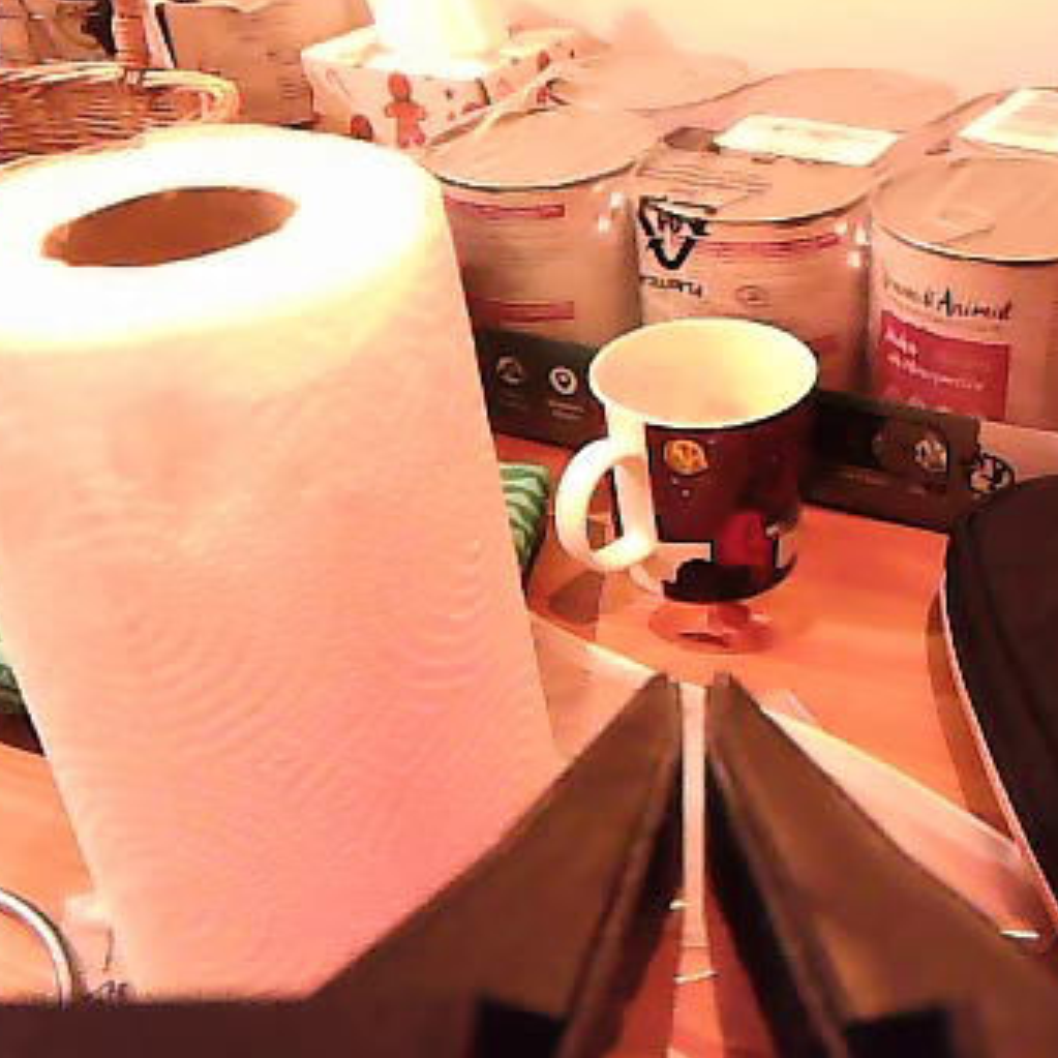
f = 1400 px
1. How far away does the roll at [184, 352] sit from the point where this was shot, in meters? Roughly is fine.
0.24 m
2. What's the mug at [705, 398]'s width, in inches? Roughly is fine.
3 in
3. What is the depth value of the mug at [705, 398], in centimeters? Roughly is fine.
54 cm
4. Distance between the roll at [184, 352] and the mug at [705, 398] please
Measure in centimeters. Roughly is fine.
31 cm
